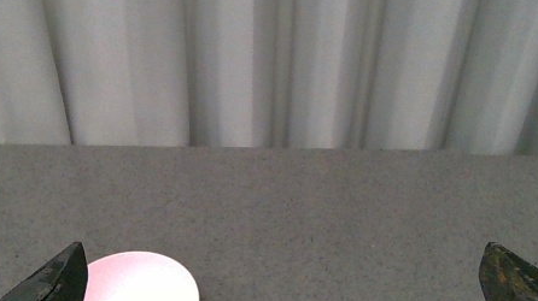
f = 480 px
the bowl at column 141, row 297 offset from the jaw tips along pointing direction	24.5 cm
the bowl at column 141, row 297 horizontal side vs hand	Left
